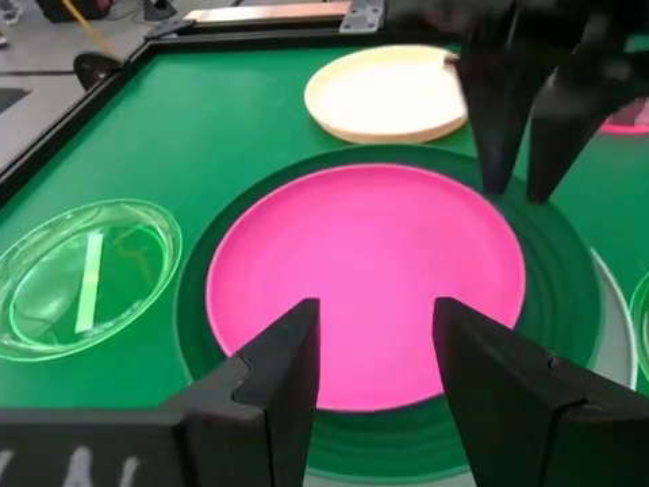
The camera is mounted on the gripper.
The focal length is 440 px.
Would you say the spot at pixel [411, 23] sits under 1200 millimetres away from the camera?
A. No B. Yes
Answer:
B
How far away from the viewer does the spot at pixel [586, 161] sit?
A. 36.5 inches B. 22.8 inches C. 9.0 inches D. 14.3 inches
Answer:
D
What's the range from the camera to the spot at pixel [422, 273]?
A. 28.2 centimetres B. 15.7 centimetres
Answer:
A
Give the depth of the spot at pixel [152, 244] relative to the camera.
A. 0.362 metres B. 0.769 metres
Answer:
A
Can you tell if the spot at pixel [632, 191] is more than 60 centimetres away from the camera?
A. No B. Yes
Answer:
A
